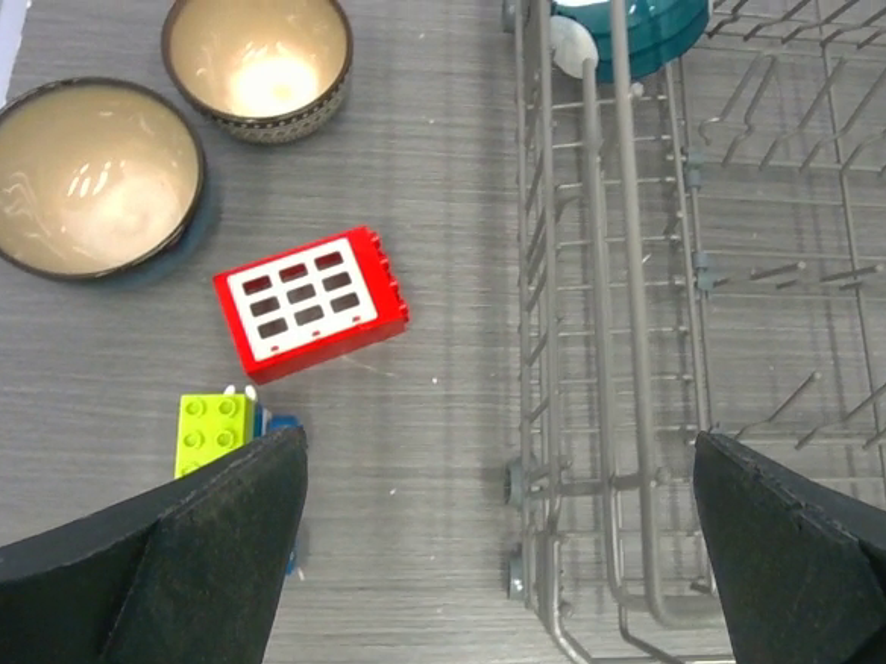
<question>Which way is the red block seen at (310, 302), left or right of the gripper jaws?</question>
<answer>Left.</answer>
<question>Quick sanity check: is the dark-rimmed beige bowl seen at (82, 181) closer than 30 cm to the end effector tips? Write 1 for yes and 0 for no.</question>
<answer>0</answer>
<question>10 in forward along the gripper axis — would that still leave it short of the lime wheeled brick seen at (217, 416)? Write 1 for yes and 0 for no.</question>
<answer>0</answer>
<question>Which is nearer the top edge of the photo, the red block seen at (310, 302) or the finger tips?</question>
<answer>The red block seen at (310, 302).</answer>
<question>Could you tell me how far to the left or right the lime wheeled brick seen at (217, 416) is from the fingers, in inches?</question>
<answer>Left by 5.7 in.</answer>
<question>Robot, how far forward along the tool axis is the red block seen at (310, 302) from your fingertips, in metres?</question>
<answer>About 0.194 m.</answer>
